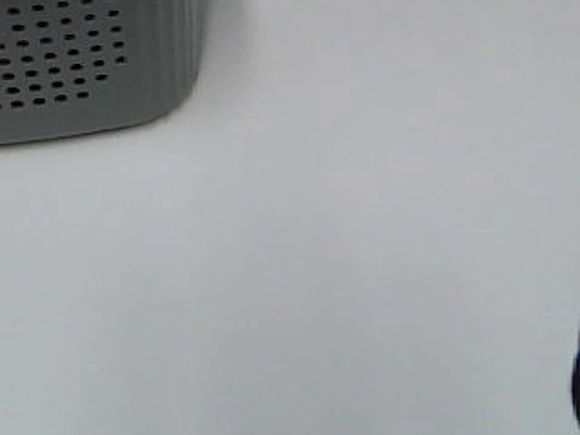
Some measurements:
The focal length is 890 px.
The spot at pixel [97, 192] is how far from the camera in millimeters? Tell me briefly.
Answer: Depth: 413 millimeters.
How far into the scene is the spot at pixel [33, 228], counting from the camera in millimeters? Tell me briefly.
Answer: It's about 401 millimeters away.
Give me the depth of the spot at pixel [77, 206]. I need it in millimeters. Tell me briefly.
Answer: Somewhere near 408 millimeters.
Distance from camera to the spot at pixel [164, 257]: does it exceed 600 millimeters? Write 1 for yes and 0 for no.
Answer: 0
